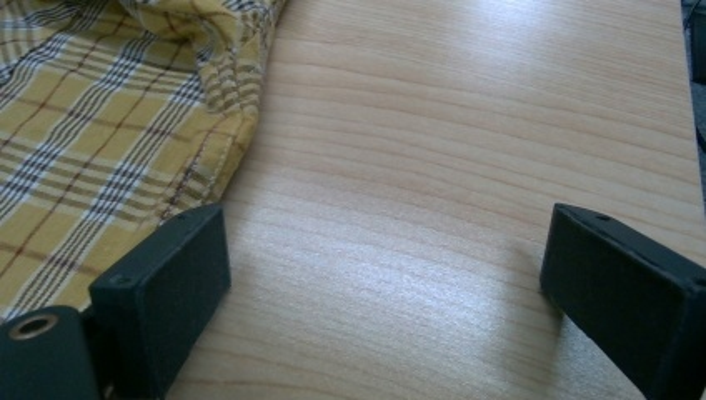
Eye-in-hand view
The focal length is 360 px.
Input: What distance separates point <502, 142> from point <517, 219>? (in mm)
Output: 29 mm
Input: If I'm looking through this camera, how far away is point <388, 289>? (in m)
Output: 0.100 m
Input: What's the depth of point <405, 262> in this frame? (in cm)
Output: 10.4 cm
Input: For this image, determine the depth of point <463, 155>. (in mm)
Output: 120 mm
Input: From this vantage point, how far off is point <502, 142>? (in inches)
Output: 4.8 in
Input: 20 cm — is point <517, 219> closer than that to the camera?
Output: yes
